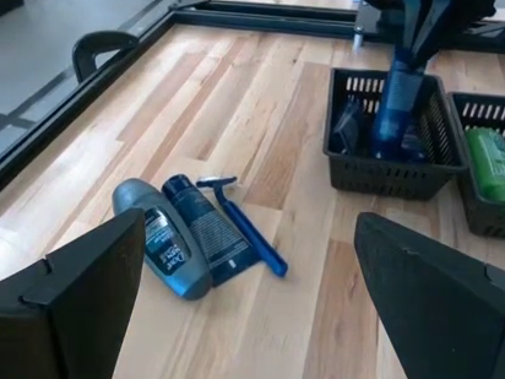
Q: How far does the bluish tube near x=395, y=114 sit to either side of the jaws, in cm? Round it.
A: right: 15 cm
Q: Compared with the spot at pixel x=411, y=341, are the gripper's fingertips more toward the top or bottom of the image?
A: top
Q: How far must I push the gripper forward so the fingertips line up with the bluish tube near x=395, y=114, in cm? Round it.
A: 26 cm
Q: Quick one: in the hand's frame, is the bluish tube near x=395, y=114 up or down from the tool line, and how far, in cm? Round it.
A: down: 2 cm
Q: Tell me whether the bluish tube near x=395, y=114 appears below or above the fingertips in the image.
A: above
